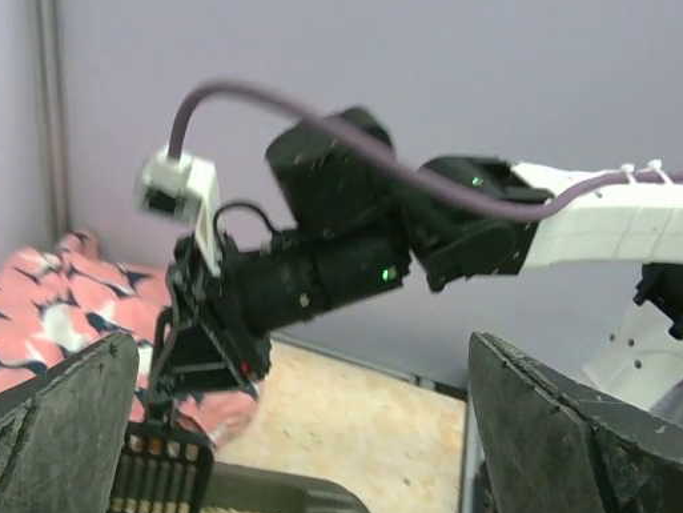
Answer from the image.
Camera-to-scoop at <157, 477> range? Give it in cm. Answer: about 47.0cm
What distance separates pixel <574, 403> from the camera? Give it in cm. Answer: about 9.8cm
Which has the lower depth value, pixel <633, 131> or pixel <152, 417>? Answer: pixel <152, 417>
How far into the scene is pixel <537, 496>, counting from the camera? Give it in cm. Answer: about 10.7cm
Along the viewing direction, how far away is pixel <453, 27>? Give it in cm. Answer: about 70.2cm
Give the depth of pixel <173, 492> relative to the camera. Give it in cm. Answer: about 48.3cm
